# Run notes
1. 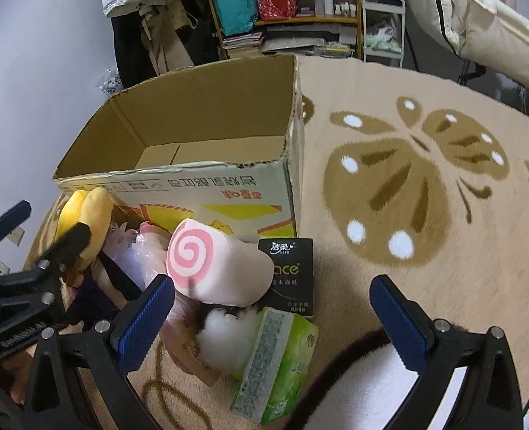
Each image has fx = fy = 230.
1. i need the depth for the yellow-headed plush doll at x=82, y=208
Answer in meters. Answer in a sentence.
Its depth is about 0.135 m.
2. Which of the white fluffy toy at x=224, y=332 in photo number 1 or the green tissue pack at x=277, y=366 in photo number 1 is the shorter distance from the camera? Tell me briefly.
The green tissue pack, by the look of it.
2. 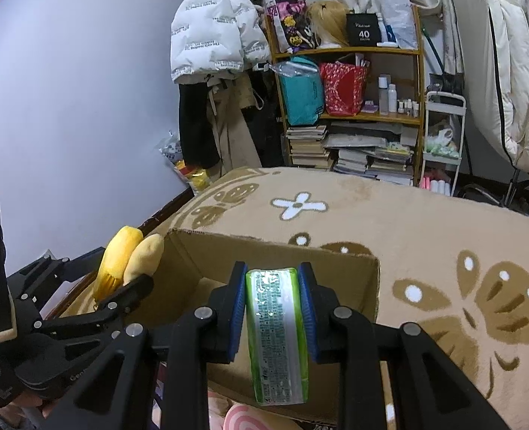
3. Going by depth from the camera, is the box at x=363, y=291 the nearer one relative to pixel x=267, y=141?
Yes.
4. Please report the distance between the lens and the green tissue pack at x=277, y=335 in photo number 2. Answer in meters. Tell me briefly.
Roughly 0.094 m.
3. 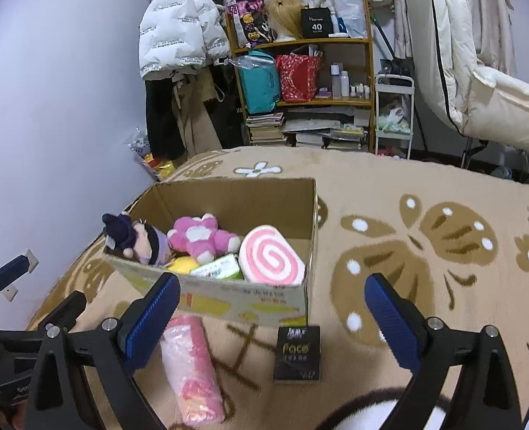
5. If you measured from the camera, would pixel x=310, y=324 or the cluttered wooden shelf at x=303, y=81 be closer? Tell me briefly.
Pixel x=310, y=324.
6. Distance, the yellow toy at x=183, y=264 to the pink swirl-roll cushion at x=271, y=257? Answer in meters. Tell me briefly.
0.127 m or so.
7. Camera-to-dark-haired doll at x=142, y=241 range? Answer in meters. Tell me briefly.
Depth: 0.254 m.
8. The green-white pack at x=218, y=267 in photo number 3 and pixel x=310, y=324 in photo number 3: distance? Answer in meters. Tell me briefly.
Just about 0.125 m.
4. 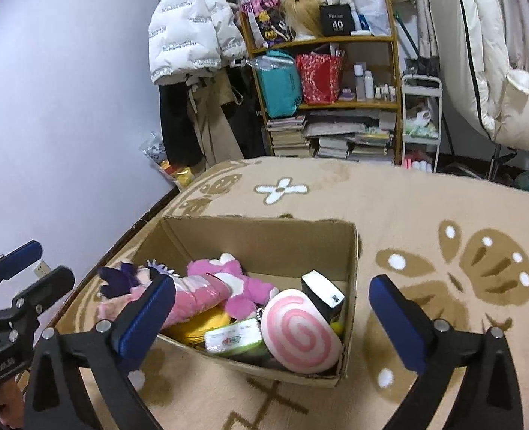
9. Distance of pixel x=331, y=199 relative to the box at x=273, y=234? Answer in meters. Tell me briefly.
0.209 m
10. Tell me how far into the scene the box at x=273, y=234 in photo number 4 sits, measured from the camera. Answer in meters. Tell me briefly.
Roughly 0.253 m.
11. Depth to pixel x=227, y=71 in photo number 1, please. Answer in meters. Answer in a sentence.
Its depth is about 0.202 m.
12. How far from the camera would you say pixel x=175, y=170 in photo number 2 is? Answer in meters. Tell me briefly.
Maybe 1.295 m.
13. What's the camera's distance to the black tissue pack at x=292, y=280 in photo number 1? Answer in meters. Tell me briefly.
Depth: 0.171 m.
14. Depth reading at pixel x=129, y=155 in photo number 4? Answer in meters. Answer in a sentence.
I'd estimate 1.075 m.
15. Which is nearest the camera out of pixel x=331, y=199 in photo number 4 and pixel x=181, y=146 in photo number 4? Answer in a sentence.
Pixel x=331, y=199 in photo number 4 is closer to the camera.
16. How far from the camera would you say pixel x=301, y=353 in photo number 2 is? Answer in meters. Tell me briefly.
Close to 0.092 m.
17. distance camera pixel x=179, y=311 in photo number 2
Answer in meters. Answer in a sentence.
It's 0.297 m away.
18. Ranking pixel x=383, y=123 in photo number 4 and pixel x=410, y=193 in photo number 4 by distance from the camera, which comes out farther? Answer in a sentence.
That would be pixel x=383, y=123 in photo number 4.
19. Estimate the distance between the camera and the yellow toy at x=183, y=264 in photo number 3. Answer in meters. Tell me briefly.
Depth: 0.281 m.
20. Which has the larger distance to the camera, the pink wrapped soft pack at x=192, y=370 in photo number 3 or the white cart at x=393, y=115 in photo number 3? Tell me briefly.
the white cart
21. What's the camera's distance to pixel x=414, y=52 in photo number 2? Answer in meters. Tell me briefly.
About 0.616 m.
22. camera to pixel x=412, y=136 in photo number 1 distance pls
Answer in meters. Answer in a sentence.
I'd say 0.248 m.
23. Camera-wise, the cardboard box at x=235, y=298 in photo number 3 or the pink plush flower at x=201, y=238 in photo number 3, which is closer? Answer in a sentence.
The cardboard box is the nearer one.
